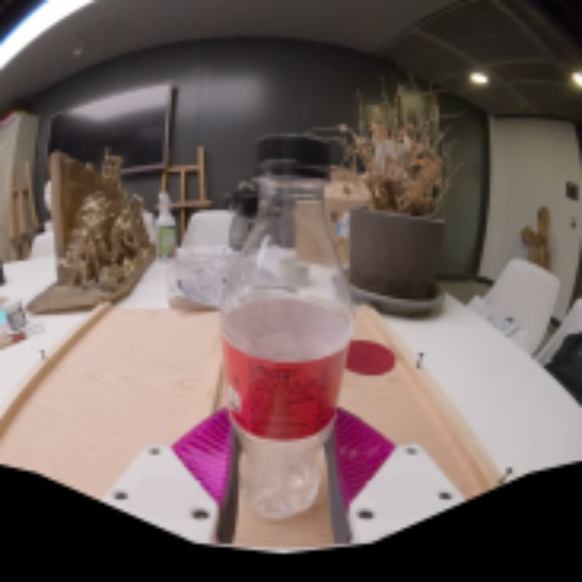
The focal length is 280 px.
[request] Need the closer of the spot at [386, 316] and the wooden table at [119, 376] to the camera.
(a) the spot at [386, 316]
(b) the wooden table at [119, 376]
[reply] (b)
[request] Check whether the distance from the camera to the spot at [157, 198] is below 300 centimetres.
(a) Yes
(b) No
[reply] (a)
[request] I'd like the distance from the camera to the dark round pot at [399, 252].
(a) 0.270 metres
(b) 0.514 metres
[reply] (b)
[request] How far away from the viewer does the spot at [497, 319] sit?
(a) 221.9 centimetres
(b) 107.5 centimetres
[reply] (b)
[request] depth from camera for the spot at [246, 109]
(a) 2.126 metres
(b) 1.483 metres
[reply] (a)
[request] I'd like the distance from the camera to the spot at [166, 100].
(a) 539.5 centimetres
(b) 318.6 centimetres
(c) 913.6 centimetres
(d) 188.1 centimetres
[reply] (d)
